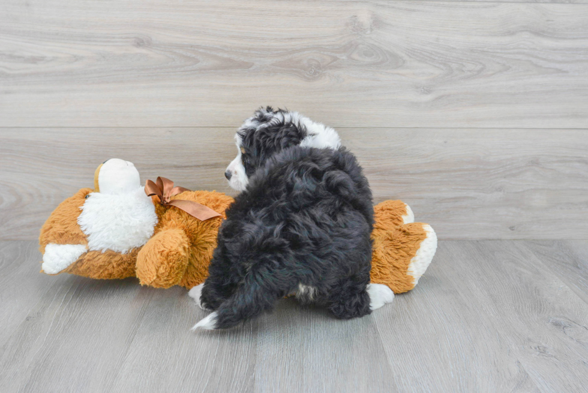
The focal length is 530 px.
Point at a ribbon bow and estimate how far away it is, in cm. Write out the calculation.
Location: (182, 204)
Opposite edges: (146, 182), (219, 216)
Apparent size = √((219 - 146)² + (216 - 182)²) = 81 px
Actual size ≈ 11.3 cm
Distance = focal length · actual size / apparent size = 530 · 11.3 / 81 = 73.9 cm
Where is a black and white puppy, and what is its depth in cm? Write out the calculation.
Location: (291, 225)
Opposite edges: (271, 308), (305, 117)
Apparent size = √((305 - 271)² + (308 - 117)²) = 194 px
Actual size ≈ 23.8 cm
Distance = focal length · actual size / apparent size = 530 · 23.8 / 194 = 65.0 cm
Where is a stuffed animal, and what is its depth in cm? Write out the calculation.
Location: (189, 239)
Opposite edges: (42, 227), (435, 248)
Apparent size = √((435 - 42)² + (248 - 227)²) = 394 px
Actual size ≈ 55.0 cm
Distance = focal length · actual size / apparent size = 530 · 55.0 / 394 = 74.0 cm
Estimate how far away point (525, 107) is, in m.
0.884
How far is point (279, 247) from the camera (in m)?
0.626
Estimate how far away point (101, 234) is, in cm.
72.4
